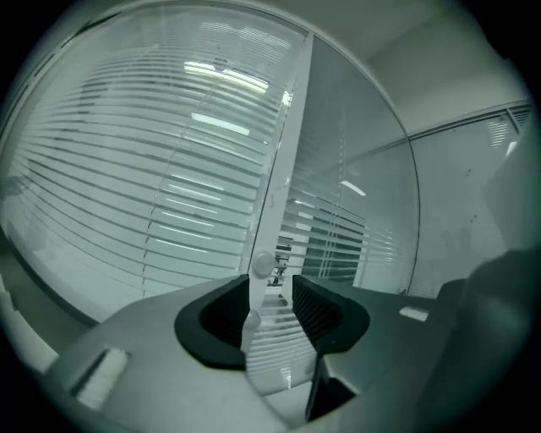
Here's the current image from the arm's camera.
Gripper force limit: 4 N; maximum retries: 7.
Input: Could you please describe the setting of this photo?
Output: It looks like an indoor room with large glass panels and horizontal blinds.
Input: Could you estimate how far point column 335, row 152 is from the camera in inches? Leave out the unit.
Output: 12.5
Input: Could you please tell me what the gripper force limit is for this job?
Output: The gripper force limit is 4 N.
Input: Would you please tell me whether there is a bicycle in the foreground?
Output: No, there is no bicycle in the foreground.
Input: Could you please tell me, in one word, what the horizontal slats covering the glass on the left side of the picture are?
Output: Blinds
